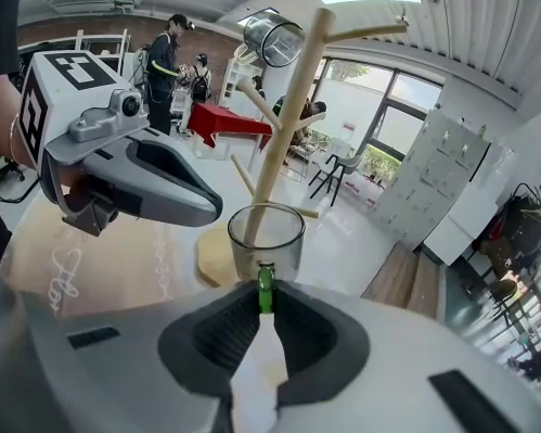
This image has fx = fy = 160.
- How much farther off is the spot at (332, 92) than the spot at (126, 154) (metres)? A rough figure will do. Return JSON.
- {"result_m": 2.9}
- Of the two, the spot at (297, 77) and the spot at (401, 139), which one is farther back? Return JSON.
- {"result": "spot at (401, 139)"}
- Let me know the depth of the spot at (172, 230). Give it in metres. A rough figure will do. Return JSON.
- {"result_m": 0.3}
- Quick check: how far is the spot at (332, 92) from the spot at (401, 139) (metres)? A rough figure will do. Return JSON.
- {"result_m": 1.9}
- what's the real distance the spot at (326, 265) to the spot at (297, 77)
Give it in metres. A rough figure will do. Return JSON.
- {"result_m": 1.6}
